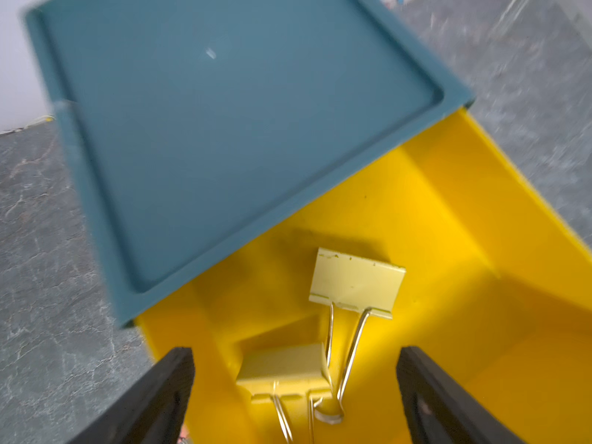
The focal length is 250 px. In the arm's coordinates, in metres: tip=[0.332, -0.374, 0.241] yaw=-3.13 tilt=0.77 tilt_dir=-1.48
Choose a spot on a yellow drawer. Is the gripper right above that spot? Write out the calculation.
Yellow drawer: at (469, 231)
Spot straight below the gripper: (290, 358)
Gap right in the picture ≈ 0.115 m
Gap up in the picture ≈ 0.061 m
Picture right, in the arm's axes = (cos(yaw), sin(yaw)) = (cos(-3.13), sin(-3.13)) = (-1.000, -0.012)
Picture up, in the arm's axes = (-sin(yaw), cos(yaw)) = (0.012, -1.000)
Move = gap right × picture right + gap up × picture up = 0.115 × (-1.000, -0.012) + 0.061 × (0.012, -1.000) = (-0.114, -0.062) m
Goal = tip + move = (0.332, -0.374) + (-0.114, -0.062) = (0.218, -0.436) m
Length of the move = √((-0.114)² + (-0.062)²) = 0.130 m
Lined up (within 0.02 m)? 0.130 ≥ 0.02, so no
